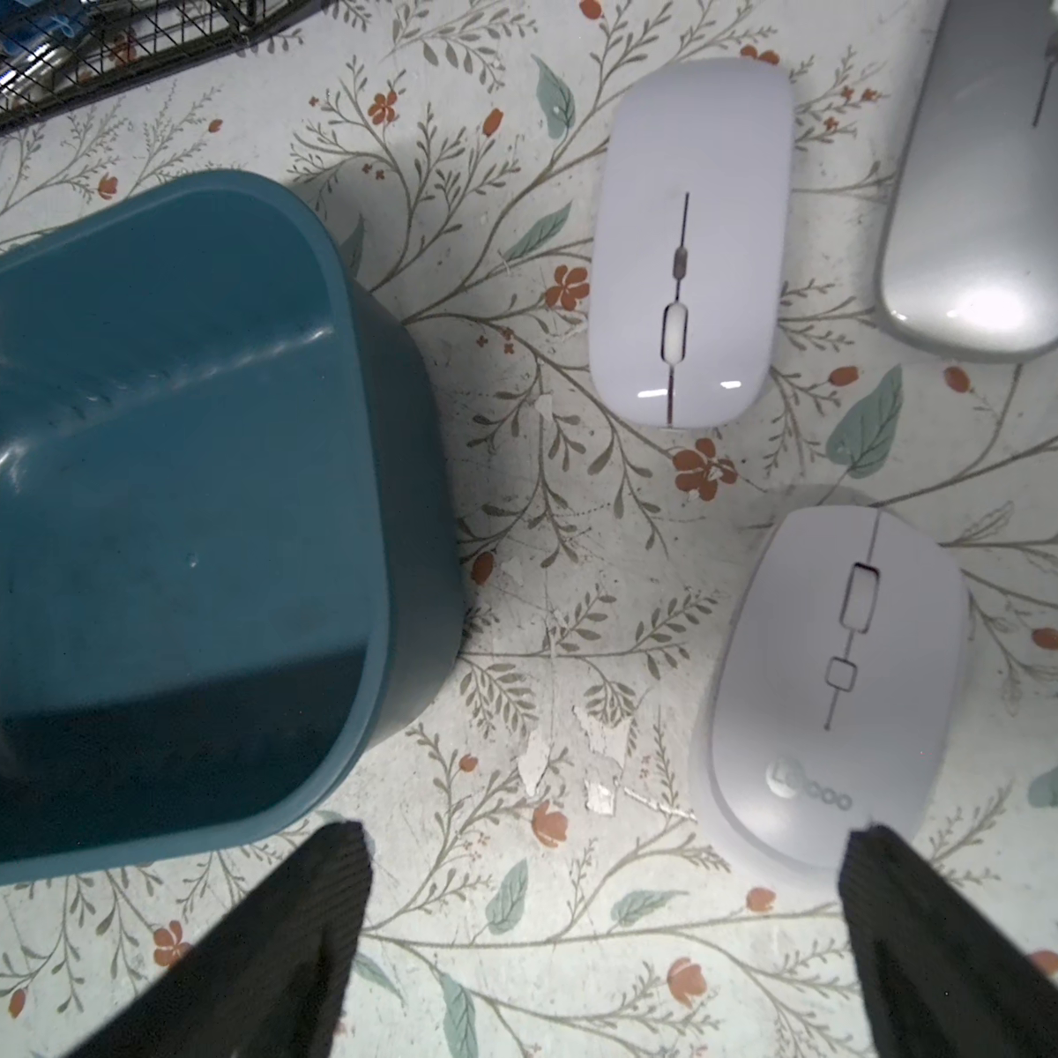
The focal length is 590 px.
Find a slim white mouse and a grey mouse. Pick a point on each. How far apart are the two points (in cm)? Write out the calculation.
Slim white mouse: pixel (691, 222), depth ≈ 17.4 cm
Grey mouse: pixel (1038, 104), depth ≈ 15.4 cm
Offset across the image ≈ 9.0 cm
Depth offset = 17.4 - 15.4 = 2.0 cm
Straight-line distance = sqrt(offset across the image^2 + depth offset^2) = sqrt(9.0^2 + 2.0^2) = 9.2 cm
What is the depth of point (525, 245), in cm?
21.5
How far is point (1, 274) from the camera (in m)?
0.17
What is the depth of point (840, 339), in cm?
18.5
